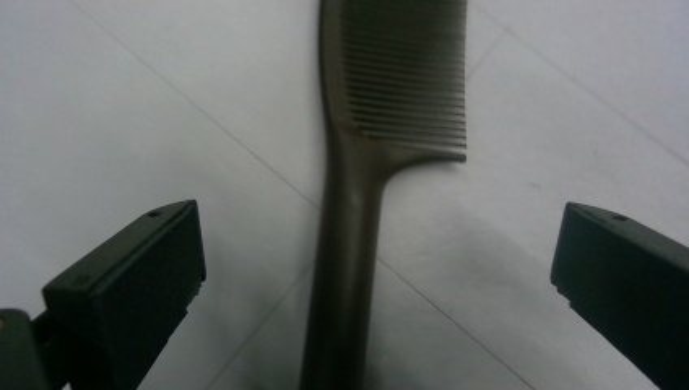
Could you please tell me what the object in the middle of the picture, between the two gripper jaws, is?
It is a comb with a handle.
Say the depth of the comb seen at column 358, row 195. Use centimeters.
11.2 centimetres
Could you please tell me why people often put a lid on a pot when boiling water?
A lid keeps the heat in, so the water boils faster.
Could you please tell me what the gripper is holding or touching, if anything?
The gripper isn't holding or touching anything.
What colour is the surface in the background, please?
White or light grey
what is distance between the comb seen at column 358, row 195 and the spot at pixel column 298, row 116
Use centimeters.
3.8 centimetres
